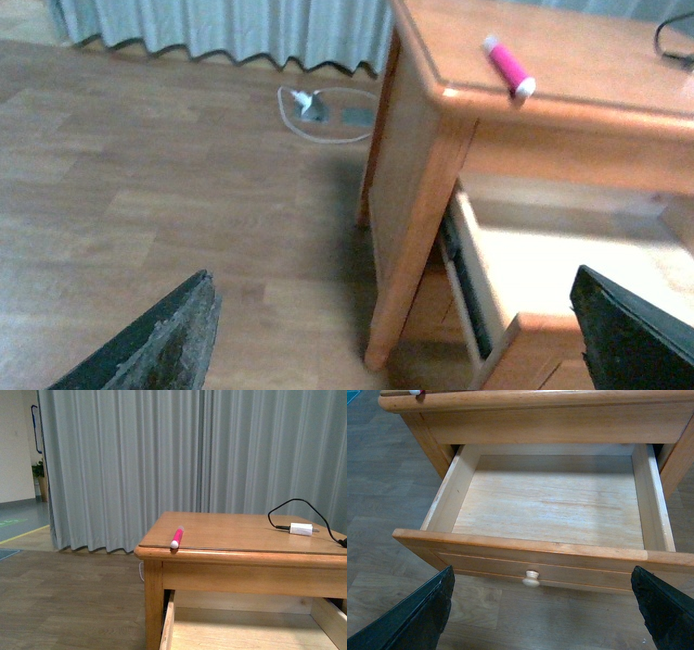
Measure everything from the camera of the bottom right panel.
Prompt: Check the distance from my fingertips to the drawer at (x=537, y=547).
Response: 13.6 cm

